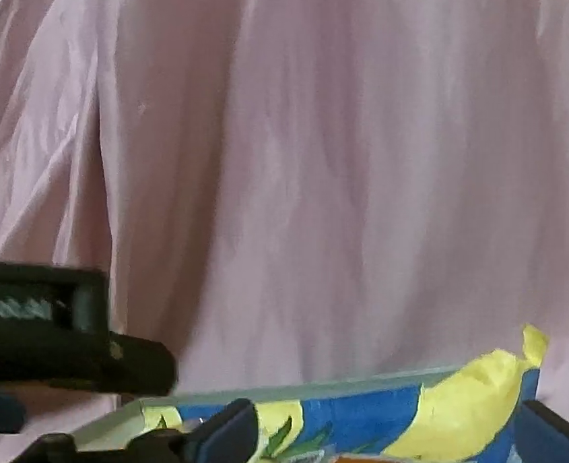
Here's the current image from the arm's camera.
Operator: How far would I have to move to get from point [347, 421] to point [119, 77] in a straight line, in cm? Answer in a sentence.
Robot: The direct distance between point [347, 421] and point [119, 77] works out to 34 centimeters.
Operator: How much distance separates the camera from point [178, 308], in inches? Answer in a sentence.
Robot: Point [178, 308] has a depth from the camera of 20 inches.
